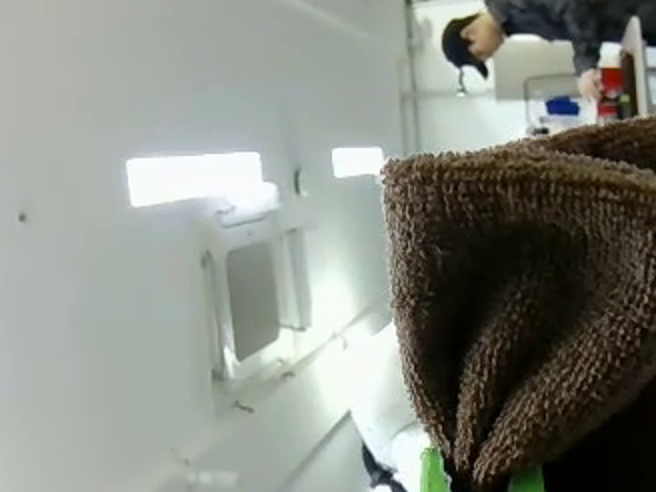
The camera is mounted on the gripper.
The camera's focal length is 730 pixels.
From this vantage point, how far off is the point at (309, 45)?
approx. 4.14 m

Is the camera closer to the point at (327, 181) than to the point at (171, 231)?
no

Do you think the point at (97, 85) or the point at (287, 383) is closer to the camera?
the point at (97, 85)

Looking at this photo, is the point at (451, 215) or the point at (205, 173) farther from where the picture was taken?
the point at (205, 173)

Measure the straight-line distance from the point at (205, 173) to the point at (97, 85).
approx. 0.74 m

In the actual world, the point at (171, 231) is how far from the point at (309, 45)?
approx. 1.81 m

